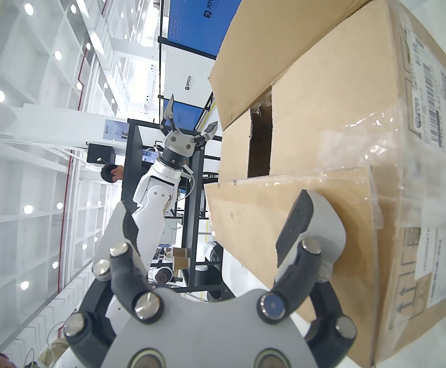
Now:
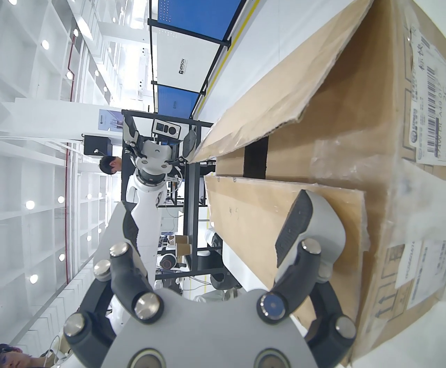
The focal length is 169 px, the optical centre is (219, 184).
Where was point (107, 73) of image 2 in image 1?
[116, 86]
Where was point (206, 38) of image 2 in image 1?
[212, 57]
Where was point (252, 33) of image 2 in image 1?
hidden
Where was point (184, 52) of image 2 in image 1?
[191, 70]
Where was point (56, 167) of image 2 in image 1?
[58, 173]
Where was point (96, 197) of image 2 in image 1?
[95, 205]
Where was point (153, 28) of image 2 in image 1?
[163, 45]
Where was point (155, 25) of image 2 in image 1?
[164, 43]
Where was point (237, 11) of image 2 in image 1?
hidden
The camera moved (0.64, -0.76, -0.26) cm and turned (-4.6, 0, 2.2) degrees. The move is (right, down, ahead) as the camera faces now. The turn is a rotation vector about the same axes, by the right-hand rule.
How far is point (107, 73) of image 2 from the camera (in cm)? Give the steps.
Match in image 1: (116, 86)
Lens distortion: too large to triangulate
Depth by eye ≈ 455.8 cm
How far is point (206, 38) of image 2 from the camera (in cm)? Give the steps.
Match in image 1: (212, 57)
Lens distortion: too large to triangulate
Depth by eye ≈ 211.0 cm
